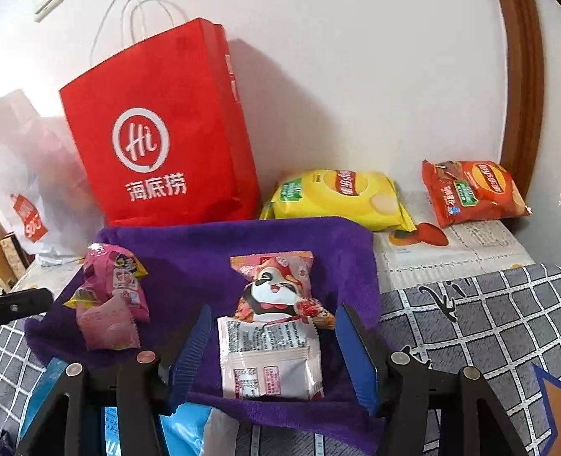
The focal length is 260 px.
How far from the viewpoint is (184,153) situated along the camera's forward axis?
0.887ft

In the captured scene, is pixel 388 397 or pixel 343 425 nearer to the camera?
pixel 388 397

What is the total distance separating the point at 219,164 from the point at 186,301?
0.151m

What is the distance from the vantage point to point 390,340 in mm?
178

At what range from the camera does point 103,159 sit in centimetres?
27.7

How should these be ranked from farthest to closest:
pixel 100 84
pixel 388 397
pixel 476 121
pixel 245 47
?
pixel 476 121
pixel 245 47
pixel 100 84
pixel 388 397

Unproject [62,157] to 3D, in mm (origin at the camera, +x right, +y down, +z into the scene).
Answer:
(-347, -119, 290)

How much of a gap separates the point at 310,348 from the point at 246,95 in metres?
0.324

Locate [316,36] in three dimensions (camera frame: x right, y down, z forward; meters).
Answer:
(0.050, -0.259, 0.275)

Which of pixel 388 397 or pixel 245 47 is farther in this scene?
pixel 245 47

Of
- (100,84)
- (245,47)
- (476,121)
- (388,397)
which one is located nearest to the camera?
(388,397)

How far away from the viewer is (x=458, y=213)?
0.956ft

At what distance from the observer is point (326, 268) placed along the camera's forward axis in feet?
0.800

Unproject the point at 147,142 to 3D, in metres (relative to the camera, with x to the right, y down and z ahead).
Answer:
(-0.157, -0.103, 0.265)

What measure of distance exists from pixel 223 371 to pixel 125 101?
0.295m

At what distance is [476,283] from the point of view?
199 millimetres

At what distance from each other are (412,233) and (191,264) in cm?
27.4

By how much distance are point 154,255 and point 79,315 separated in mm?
133

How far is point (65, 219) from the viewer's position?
300 mm

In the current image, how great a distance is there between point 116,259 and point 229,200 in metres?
0.147

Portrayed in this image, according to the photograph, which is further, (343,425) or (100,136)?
(100,136)

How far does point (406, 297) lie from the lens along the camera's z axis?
0.207 meters

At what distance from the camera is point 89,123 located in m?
0.246
